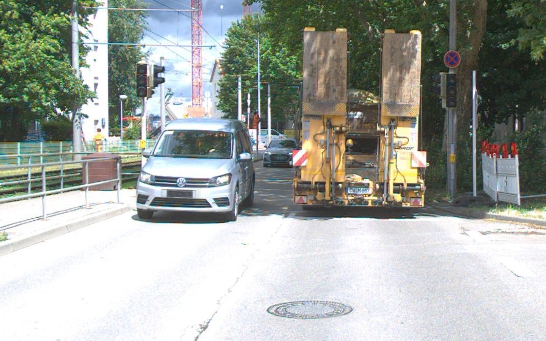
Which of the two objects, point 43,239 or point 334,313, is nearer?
point 334,313

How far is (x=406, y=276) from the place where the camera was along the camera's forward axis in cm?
892

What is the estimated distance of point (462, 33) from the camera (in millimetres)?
23329

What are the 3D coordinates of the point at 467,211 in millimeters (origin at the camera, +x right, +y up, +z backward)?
(4014, -823, -16508)

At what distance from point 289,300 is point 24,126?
138ft

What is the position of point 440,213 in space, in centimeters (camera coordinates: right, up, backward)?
(338, -84, -1618)

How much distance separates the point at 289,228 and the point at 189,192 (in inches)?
83.7

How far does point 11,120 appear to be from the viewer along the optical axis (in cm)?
4425

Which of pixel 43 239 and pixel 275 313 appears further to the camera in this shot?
pixel 43 239

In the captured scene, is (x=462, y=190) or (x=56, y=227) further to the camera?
(x=462, y=190)

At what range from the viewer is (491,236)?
486 inches

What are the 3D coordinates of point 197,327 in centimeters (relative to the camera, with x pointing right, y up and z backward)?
(-61, -122, -681)

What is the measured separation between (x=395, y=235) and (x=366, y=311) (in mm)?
5616

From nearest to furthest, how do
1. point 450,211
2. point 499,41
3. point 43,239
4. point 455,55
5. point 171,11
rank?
point 43,239, point 450,211, point 455,55, point 499,41, point 171,11

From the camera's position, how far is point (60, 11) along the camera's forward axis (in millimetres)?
42161

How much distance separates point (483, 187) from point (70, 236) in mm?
11657

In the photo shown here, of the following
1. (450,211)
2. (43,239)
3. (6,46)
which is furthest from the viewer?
(6,46)

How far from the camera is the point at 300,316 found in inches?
278

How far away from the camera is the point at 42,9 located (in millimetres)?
41518

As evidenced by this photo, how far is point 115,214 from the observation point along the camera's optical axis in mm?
15065

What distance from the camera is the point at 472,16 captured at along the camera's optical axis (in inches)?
904

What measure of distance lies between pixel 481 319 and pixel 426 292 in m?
1.25

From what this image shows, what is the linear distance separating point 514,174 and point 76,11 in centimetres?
2781
